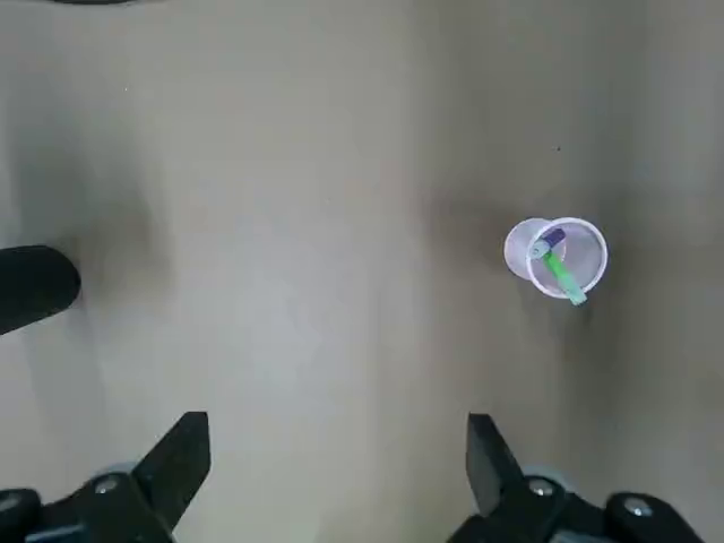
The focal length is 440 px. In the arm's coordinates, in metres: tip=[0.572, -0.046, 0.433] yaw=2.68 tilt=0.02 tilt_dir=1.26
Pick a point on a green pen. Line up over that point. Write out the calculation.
Green pen: at (565, 277)
Where the gripper would land: (362, 267)
Gap right in the picture ≈ 0.229 m
Gap up in the picture ≈ -0.001 m
Picture right, in the arm's axes = (cos(yaw), sin(yaw)) = (cos(2.68), sin(2.68)) = (-0.895, 0.445)
Picture up, in the arm's axes = (-sin(yaw), cos(yaw)) = (-0.445, -0.895)
Move = gap right × picture right + gap up × picture up = 0.229 × (-0.895, 0.445) + (-0.001) × (-0.445, -0.895) = (-0.205, 0.103) m
New position = tip + move = (0.572, -0.046) + (-0.205, 0.103) = (0.367, 0.057) m
Length of the move = √((-0.205)² + 0.103²) = 0.229 m
Lined up already (within 0.02 m)? 0.229 ≥ 0.02, so no
